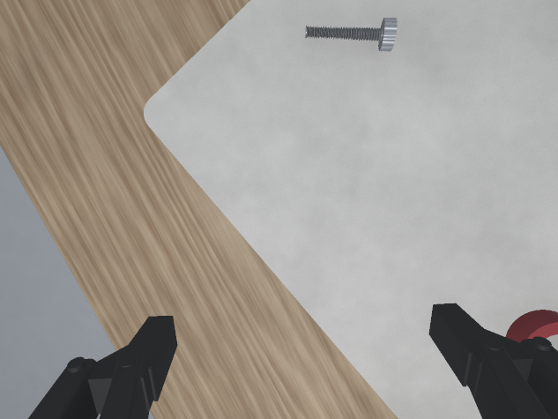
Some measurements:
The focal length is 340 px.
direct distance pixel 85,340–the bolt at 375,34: 1273 millimeters
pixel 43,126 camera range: 262 millimeters
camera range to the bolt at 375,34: 218 millimeters
